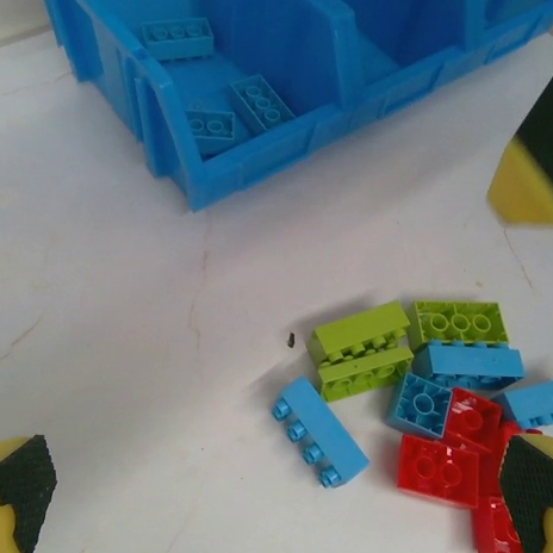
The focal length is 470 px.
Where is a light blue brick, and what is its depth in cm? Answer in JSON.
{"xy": [421, 404], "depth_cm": 30.3}
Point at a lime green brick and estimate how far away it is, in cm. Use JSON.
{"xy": [383, 368], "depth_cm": 30.1}
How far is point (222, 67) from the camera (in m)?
0.453
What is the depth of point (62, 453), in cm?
28.0
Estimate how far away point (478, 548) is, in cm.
27.2
